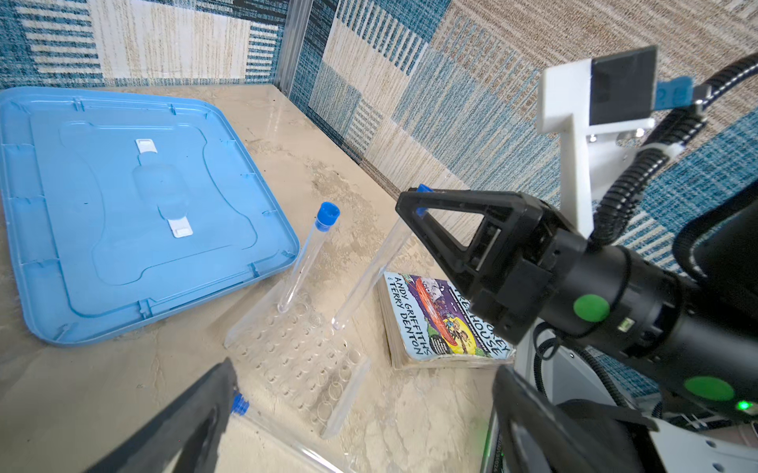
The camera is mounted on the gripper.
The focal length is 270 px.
How far are the tips of the gripper jaws from the book @ x=443, y=323, in millimeters?
319mm
